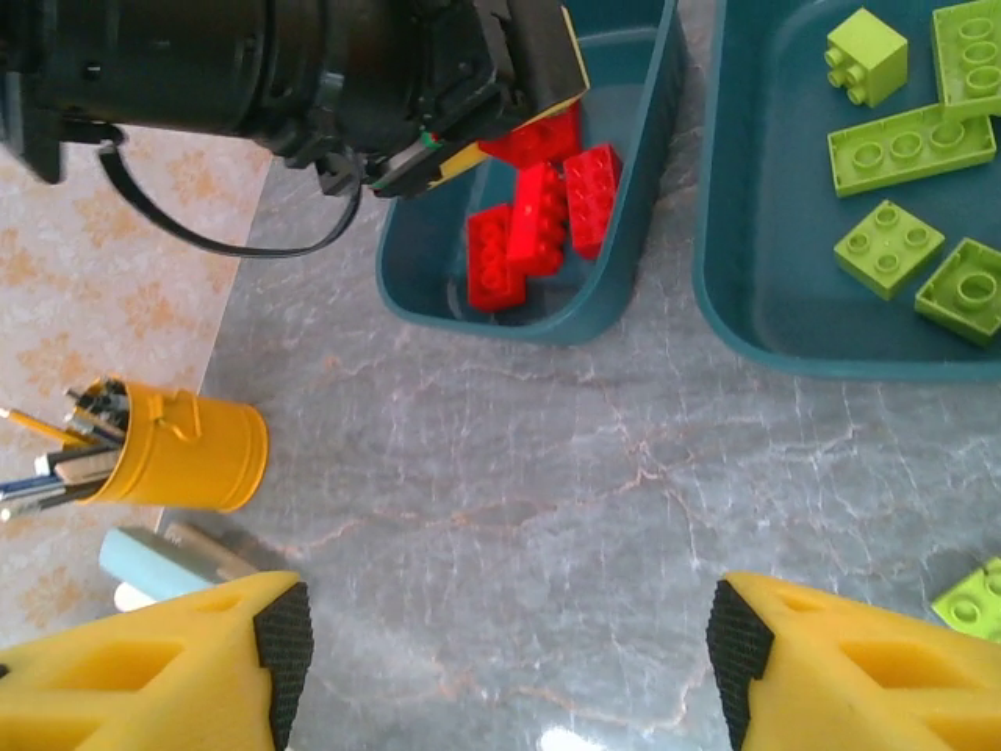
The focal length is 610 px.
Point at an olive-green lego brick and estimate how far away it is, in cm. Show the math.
Location: (867, 53)
Edge pixels: (834, 32), (898, 86)
Apparent size = sqrt((898 - 834)^2 + (86 - 32)^2) = 84 px
Actual size: about 4.3 cm
Distance from the camera = focal length * actual size / apparent size = 610 * 4.3 / 84 = 31.2 cm
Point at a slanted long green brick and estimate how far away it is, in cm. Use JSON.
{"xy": [964, 30], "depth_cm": 28.6}
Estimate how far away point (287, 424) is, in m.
0.502
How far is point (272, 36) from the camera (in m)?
0.160
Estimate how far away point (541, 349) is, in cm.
38.9
